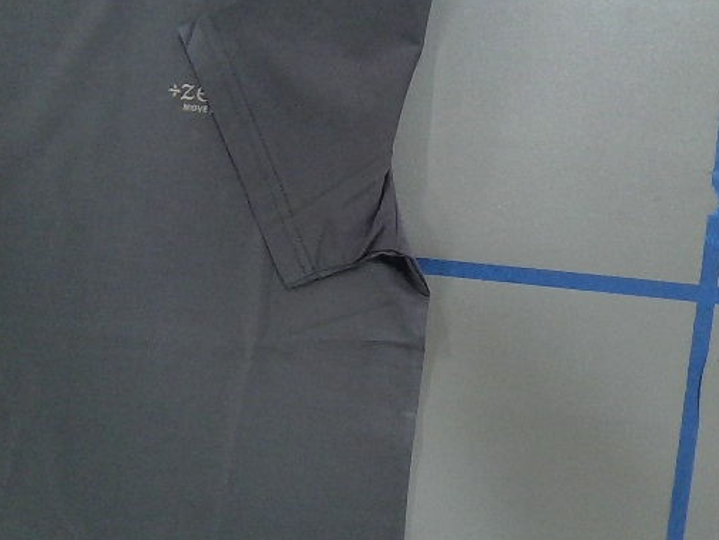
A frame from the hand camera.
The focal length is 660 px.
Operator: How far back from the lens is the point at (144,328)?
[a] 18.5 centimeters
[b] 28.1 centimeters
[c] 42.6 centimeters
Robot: [c]
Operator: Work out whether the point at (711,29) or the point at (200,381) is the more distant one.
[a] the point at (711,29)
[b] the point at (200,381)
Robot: [b]
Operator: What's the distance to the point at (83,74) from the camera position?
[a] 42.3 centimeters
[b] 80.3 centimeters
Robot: [a]
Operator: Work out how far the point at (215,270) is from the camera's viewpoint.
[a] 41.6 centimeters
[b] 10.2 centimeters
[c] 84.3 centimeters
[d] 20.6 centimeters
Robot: [a]
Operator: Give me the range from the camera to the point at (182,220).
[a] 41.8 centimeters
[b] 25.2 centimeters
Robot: [a]
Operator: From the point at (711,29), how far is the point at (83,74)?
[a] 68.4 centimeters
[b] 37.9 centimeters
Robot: [b]
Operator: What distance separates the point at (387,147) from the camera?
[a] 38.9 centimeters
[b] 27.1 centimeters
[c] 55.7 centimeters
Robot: [a]
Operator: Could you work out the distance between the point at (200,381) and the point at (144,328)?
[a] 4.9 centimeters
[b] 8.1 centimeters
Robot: [a]
